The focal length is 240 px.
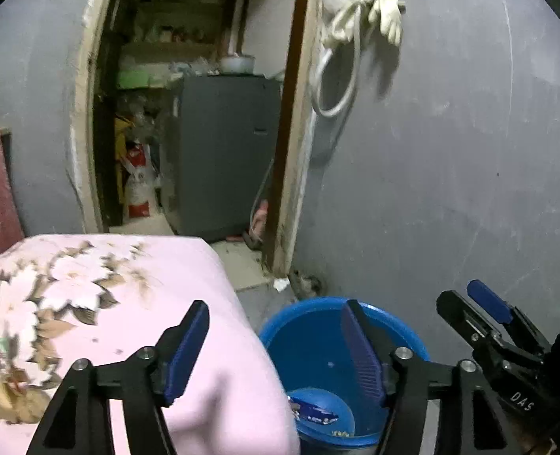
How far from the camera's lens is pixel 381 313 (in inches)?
14.99

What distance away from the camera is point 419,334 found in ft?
2.05

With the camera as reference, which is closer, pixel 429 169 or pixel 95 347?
pixel 95 347

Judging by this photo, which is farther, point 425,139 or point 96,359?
point 425,139

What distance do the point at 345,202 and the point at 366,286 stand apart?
0.31 meters

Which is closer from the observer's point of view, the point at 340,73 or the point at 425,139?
the point at 425,139

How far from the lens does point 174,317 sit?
206mm

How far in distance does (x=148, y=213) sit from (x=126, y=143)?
0.49 m

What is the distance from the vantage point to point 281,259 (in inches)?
41.02

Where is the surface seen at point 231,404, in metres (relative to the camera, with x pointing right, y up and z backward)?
(-0.036, -0.134, -0.146)

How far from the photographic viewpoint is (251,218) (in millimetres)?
1259

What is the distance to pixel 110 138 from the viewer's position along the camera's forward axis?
1.06m

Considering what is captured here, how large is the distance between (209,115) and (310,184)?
1.711 feet

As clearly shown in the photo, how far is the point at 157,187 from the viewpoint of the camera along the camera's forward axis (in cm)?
144.1

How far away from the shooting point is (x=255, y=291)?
0.99 m

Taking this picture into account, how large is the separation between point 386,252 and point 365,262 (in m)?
0.10

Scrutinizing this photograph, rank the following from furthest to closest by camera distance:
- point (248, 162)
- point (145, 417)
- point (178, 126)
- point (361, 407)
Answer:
point (248, 162) > point (178, 126) > point (361, 407) > point (145, 417)

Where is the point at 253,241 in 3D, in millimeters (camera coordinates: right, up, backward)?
(-140, -74, -1260)

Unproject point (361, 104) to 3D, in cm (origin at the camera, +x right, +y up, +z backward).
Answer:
(27.2, 41.4, -70.8)

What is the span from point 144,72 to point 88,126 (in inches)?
47.11

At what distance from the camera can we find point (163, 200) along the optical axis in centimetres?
139.2

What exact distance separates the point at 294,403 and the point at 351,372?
143mm

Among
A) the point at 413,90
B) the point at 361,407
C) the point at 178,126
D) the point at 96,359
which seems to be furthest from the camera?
the point at 178,126
